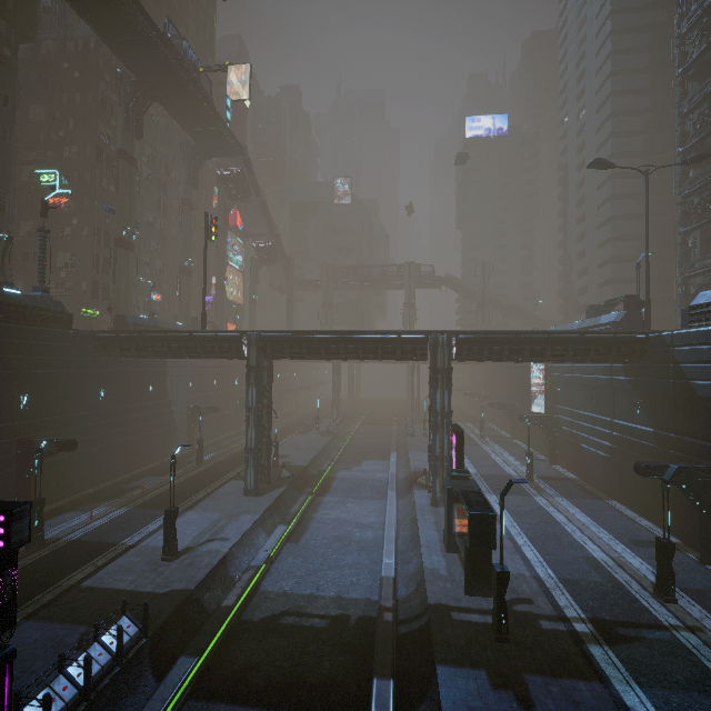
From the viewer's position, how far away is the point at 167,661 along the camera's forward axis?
12.6 metres

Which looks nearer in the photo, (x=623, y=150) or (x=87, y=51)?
(x=87, y=51)

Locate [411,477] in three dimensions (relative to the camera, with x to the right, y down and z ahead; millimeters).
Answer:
(4964, 10763, 31453)

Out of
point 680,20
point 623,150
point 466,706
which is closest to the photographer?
point 466,706

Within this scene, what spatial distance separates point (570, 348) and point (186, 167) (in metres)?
49.4

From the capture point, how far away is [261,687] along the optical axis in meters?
11.9

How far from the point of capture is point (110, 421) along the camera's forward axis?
29078mm

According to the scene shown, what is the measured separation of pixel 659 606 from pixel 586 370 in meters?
19.4

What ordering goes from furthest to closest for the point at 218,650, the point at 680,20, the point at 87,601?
the point at 680,20 > the point at 87,601 > the point at 218,650

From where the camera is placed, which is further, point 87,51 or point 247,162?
point 247,162

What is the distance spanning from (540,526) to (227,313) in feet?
209

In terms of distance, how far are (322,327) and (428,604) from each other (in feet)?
197

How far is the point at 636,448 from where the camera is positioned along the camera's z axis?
23844 mm

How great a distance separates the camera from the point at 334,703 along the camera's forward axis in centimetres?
1139

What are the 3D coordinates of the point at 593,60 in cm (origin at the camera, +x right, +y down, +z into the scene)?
(3739, -4628, 5578)

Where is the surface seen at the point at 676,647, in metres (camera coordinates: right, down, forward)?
(11.26, 10.25, 12.49)

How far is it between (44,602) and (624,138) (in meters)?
74.9

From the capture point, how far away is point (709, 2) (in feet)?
105

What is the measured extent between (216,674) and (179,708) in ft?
4.84

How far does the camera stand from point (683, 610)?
47.1ft

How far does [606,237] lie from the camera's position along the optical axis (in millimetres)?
52062

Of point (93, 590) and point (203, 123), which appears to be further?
point (203, 123)

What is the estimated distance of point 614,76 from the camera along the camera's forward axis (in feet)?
172
